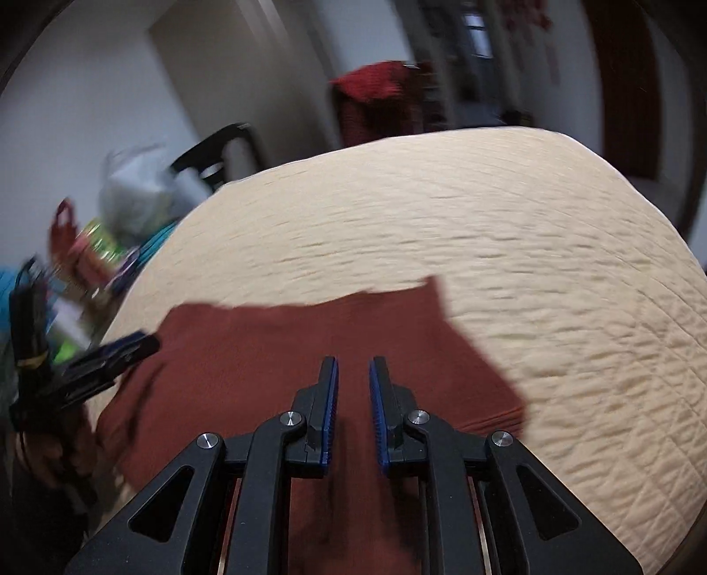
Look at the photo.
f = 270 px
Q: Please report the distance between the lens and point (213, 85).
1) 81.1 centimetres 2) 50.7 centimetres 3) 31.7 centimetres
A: 1) 81.1 centimetres
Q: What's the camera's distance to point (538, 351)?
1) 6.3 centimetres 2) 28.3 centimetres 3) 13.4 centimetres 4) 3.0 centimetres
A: 3) 13.4 centimetres
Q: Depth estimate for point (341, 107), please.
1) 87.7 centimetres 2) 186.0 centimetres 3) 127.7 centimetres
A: 1) 87.7 centimetres
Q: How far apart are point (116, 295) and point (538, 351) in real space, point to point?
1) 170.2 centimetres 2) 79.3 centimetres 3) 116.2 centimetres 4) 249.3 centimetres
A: 2) 79.3 centimetres
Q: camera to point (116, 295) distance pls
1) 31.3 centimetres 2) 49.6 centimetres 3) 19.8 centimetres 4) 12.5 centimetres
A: 2) 49.6 centimetres
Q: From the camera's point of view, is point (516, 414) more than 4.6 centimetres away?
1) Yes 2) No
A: 1) Yes
